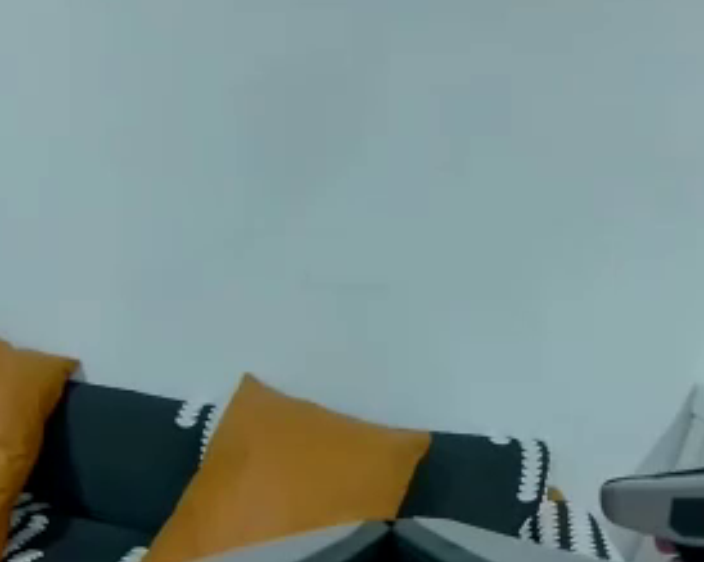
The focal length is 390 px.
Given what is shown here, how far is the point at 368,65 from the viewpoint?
72.7cm

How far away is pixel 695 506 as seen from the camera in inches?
4.55

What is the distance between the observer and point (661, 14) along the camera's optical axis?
66.4cm

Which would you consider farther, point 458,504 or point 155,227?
point 155,227

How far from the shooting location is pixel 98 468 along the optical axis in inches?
28.97

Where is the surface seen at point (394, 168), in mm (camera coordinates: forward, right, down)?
(742, 79, -220)

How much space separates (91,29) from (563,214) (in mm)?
1122

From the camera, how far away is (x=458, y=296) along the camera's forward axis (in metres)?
0.755

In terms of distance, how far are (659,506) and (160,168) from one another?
90.4cm

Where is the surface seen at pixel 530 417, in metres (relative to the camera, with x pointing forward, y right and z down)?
(0.767, 0.395, 0.297)

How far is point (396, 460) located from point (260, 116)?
0.688 meters

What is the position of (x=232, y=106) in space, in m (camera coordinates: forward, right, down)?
(0.750, -0.240, -0.352)

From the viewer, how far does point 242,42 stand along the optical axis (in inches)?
29.02

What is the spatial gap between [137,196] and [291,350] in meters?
0.462

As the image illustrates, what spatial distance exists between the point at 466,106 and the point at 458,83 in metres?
0.049

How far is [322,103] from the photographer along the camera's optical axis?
74.0 centimetres

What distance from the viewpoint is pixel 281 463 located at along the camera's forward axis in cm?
56.6

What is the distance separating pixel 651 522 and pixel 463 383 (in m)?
0.649

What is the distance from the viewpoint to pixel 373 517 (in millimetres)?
520
